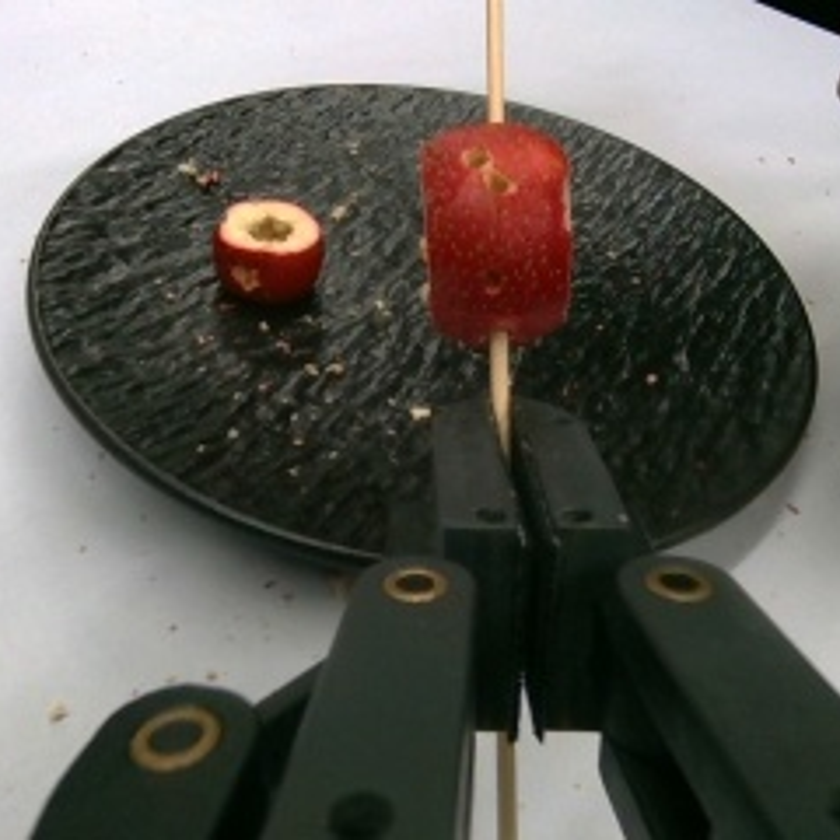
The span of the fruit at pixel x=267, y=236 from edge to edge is 1.1 inches.
